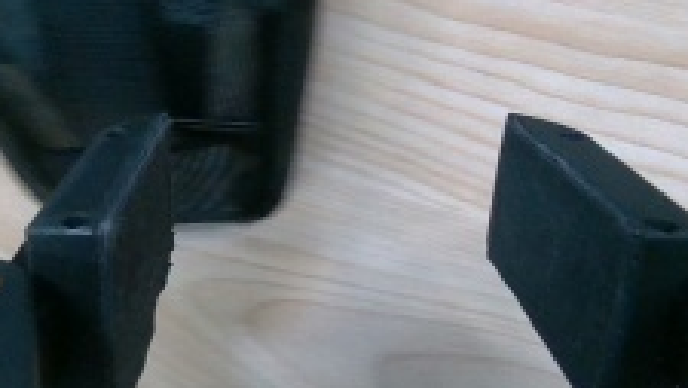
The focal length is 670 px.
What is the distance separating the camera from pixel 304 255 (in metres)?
0.157

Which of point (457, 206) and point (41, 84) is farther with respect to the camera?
point (457, 206)

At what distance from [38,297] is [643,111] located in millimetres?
163

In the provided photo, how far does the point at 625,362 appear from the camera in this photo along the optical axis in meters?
0.079

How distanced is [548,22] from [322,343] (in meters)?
0.122

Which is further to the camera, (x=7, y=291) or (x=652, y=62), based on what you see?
(x=652, y=62)

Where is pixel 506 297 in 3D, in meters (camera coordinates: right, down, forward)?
(0.035, 0.022, 0.151)

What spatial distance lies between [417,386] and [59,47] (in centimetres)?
9.6

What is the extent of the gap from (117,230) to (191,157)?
0.233ft

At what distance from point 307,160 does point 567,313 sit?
0.096 meters

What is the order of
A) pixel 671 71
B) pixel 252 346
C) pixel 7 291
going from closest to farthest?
pixel 7 291 → pixel 252 346 → pixel 671 71

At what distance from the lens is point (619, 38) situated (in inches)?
7.86

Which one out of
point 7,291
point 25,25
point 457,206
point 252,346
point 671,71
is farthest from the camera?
point 671,71

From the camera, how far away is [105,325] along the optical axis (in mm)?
69

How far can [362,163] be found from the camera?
0.564 ft

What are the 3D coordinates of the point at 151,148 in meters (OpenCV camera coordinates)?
(-0.026, -0.006, 0.087)

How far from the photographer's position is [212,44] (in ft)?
0.400

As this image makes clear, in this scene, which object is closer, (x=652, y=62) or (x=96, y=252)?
(x=96, y=252)

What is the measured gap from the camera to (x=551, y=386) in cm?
14.1

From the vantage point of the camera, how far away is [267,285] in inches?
5.96

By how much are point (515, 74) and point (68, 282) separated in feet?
0.496

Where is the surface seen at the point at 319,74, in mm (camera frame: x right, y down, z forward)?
(-7, -35, 190)

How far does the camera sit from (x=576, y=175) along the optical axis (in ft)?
0.281
